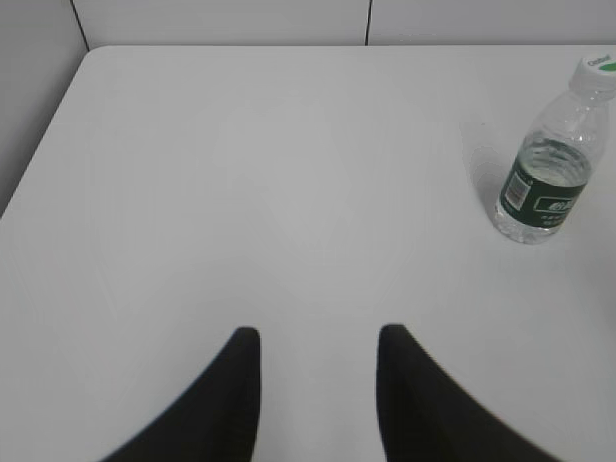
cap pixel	[600, 69]
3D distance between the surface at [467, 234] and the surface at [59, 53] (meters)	0.551
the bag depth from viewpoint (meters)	not in the image
